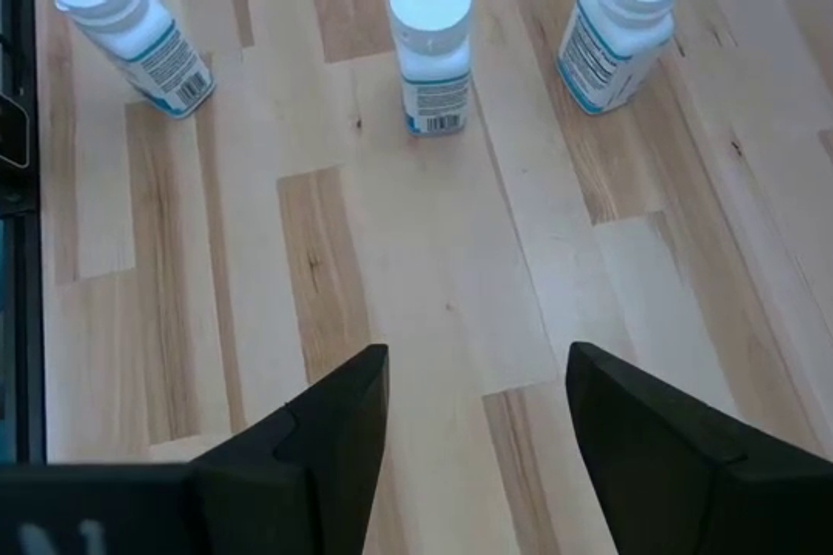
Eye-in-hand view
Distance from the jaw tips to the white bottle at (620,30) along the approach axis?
185 millimeters from the fingertips.
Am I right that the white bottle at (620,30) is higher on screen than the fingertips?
Yes.
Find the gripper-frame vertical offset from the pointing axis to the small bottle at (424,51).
It's 75 millimeters up in the gripper's frame.
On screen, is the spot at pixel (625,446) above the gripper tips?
No.
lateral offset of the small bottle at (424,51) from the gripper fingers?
My estimate is 15 millimeters to the left.
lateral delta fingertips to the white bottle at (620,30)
About 83 millimeters to the right.
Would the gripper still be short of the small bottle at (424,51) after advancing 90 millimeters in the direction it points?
Yes
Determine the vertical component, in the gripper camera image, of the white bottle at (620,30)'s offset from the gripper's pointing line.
That's 86 millimeters up, gripper frame.
